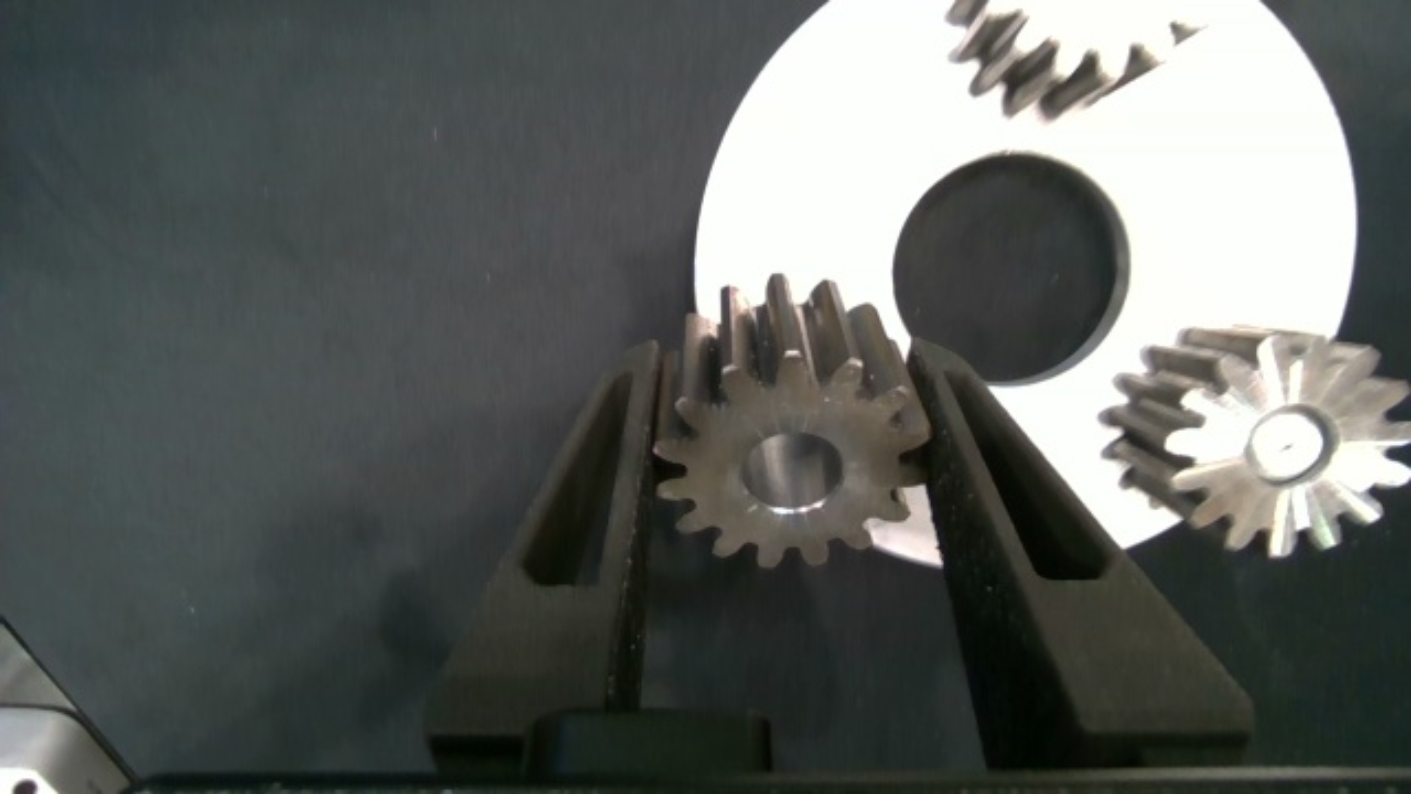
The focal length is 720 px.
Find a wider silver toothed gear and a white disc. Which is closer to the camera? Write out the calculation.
Wider silver toothed gear: at (1061, 51), depth ≈ 12.3 cm
White disc: at (1207, 146), depth ≈ 14.6 cm
Comparison: 12.3 < 14.6
Closer: wider silver toothed gear
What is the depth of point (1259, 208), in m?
0.15
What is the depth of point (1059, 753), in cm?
6.6
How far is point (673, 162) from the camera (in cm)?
16.5
